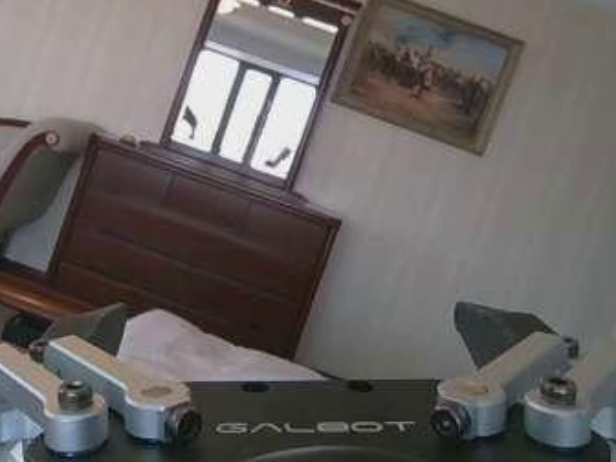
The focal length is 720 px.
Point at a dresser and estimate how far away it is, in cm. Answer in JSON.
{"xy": [171, 233], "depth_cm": 315.0}
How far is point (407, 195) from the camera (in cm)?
359.7
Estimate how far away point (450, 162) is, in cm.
359.0
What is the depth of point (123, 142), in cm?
322.5
